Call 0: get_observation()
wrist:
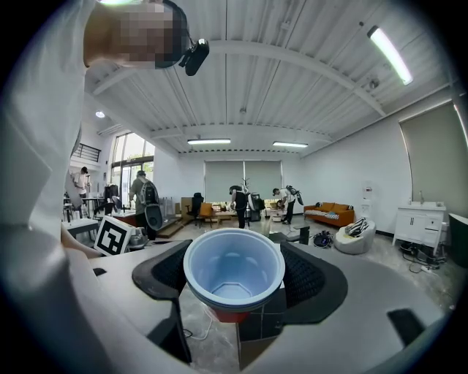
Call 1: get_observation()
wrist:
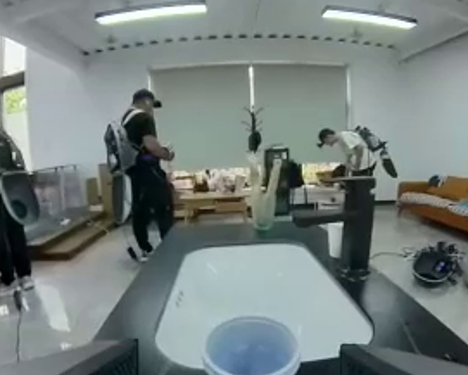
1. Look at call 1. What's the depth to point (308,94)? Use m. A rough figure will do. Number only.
4.5
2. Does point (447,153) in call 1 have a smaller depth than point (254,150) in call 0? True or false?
True.
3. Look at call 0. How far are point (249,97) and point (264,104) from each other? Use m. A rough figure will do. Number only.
0.4
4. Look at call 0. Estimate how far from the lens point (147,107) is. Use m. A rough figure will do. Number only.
1.6
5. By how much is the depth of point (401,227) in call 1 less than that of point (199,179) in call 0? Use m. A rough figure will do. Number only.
1.4
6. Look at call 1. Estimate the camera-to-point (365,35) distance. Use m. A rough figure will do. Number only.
3.8
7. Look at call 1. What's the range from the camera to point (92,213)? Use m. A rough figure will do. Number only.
4.0
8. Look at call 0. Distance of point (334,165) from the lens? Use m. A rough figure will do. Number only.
3.0
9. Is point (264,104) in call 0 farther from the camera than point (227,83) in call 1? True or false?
False.
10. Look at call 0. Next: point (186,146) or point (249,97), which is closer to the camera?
point (249,97)
